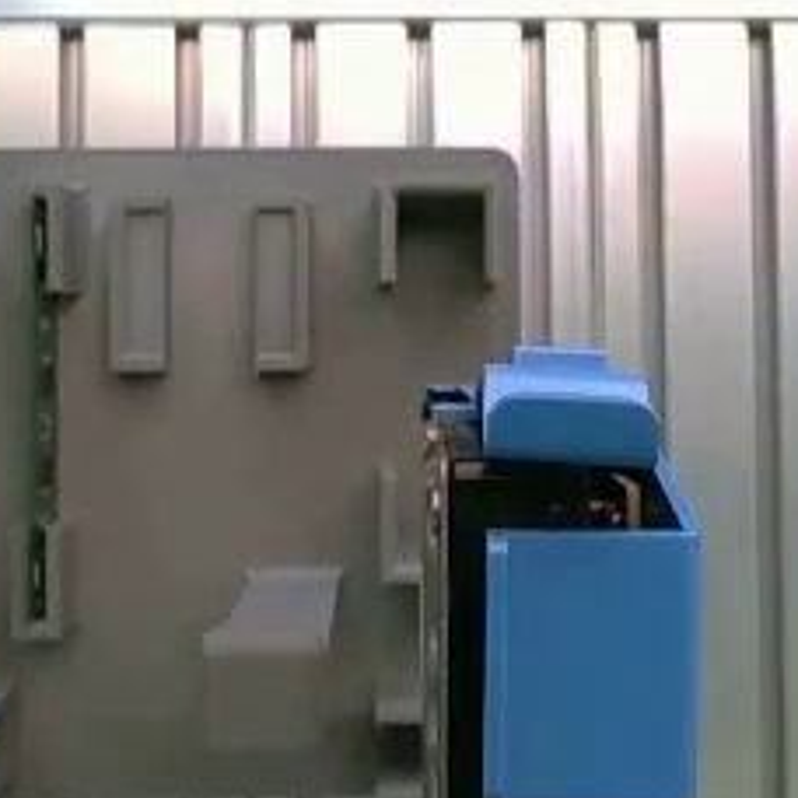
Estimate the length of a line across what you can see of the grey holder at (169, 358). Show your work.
Physical span ≈ 21.4 cm
Edge pixels: (206, 152), (206, 796)
Apparent span = 796 - 152 = 644 px
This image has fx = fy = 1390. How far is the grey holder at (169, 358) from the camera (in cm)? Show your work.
Distance from the camera = focal length · physical span / apparent span = 1390 · 21.4 / 644 = 46.2 cm
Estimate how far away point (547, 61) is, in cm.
47.9
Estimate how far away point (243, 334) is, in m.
0.460
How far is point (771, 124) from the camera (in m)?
0.482
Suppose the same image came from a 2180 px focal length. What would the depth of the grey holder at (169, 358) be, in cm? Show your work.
Distance from the camera = focal length · physical span / apparent span = 2180 · 21.4 / 644 = 72.4 cm
